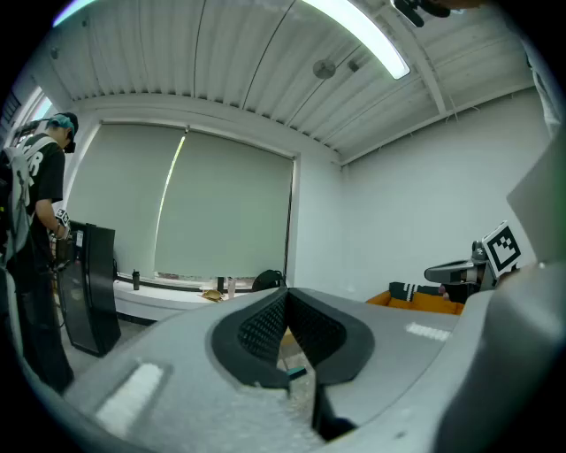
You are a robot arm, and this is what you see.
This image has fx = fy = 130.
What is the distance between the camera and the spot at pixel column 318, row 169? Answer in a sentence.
The z-distance from the camera to the spot at pixel column 318, row 169 is 2.2m.

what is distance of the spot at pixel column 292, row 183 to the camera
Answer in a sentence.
The depth of the spot at pixel column 292, row 183 is 2.2m.

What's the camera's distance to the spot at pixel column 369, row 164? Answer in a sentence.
From where the picture was taken, the spot at pixel column 369, row 164 is about 2.0m away.

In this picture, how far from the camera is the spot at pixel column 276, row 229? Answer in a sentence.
The depth of the spot at pixel column 276, row 229 is 2.0m.

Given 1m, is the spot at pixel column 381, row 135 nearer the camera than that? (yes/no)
No.

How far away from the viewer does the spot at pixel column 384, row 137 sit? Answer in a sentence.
The distance between the camera and the spot at pixel column 384, row 137 comes out to 1.6m.

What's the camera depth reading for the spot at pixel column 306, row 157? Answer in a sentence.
Seen from the camera, the spot at pixel column 306, row 157 lies at a depth of 2.1m.

